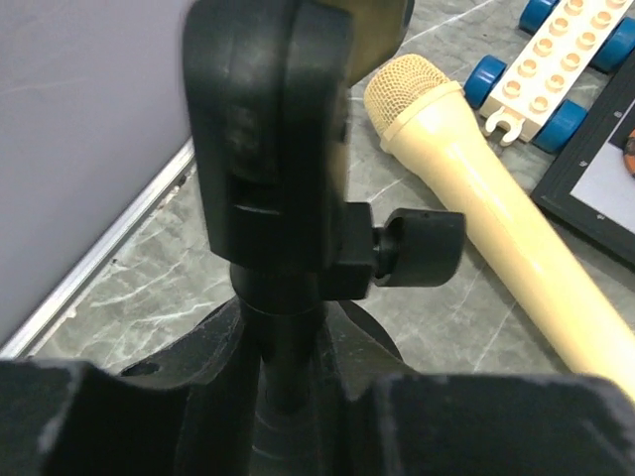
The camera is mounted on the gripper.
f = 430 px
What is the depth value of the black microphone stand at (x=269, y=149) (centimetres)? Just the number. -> 6.8
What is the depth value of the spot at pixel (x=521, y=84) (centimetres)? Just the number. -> 22.4
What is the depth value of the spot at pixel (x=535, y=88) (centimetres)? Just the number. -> 22.7
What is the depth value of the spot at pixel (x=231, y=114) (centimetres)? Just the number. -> 6.5
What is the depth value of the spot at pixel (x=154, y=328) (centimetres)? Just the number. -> 23.3
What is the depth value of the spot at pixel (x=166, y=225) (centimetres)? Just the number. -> 24.9
